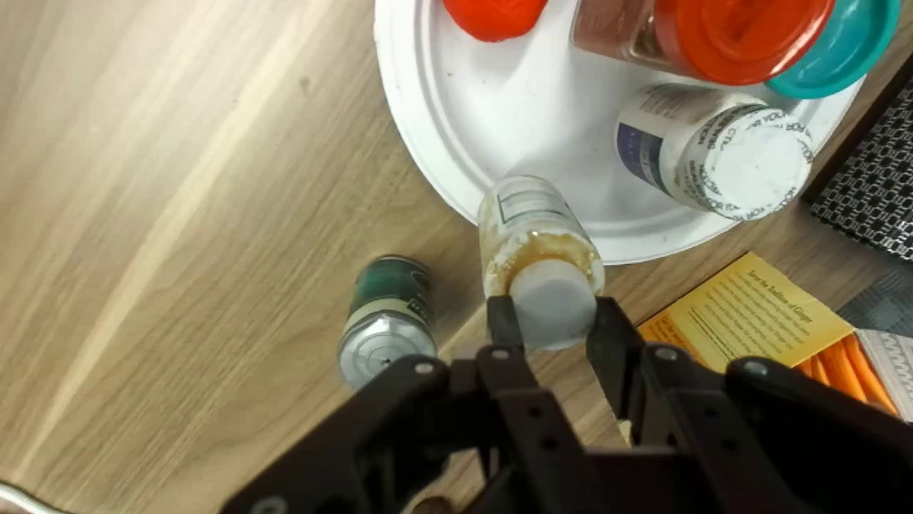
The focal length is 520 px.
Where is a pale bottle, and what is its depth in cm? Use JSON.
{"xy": [535, 207], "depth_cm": 19.7}
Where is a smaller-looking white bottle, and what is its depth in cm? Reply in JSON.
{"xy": [712, 149], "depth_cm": 17.9}
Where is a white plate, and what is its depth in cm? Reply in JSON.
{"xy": [514, 121], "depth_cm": 25.3}
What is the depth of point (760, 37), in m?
0.141
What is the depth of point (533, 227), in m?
0.179
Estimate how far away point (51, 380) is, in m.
0.306
